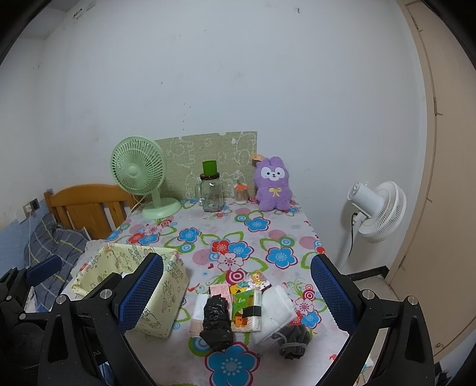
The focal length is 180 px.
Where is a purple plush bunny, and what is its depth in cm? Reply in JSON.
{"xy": [272, 186], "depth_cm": 66.2}
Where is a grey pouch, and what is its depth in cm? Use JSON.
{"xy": [293, 341], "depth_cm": 20.6}
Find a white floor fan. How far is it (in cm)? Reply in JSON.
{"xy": [376, 208], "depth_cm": 60.2}
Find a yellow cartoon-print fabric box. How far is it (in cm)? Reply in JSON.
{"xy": [167, 285], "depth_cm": 27.1}
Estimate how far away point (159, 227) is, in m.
0.605
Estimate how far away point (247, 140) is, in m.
0.720
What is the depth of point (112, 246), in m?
0.352
